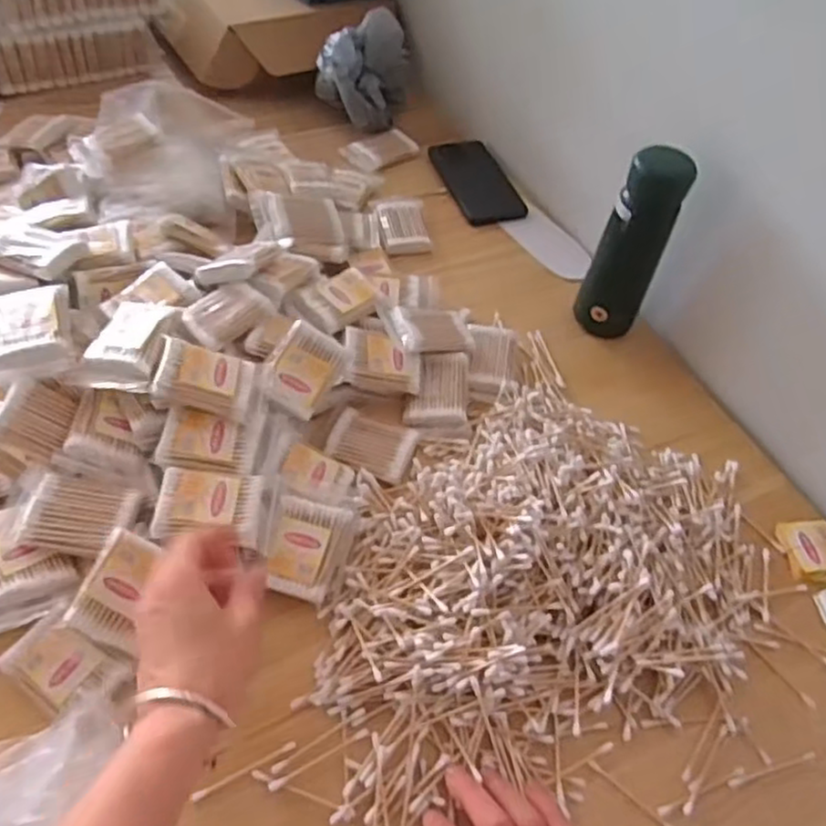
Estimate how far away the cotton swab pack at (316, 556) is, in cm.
52.4
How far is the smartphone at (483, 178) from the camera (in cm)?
84.6
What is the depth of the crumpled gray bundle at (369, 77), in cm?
85.1
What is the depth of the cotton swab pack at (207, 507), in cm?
50.5
